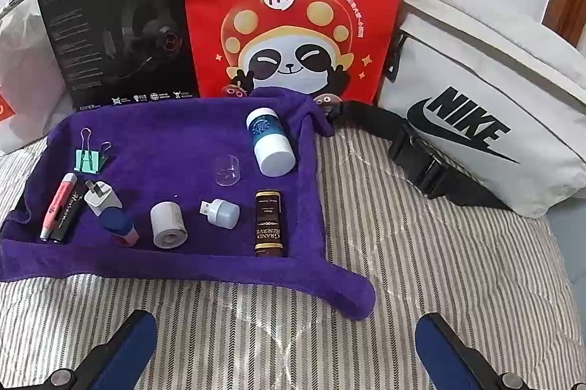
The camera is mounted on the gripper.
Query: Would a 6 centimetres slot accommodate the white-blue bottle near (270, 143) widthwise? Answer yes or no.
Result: Yes
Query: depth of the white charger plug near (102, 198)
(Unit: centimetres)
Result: 25.3 centimetres
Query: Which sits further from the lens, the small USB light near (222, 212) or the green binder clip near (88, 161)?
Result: The green binder clip
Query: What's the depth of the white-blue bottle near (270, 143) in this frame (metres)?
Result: 0.284 metres
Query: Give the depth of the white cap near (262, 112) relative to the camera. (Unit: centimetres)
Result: 31.1 centimetres
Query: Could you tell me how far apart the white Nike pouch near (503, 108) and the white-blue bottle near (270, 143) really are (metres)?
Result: 0.246 metres
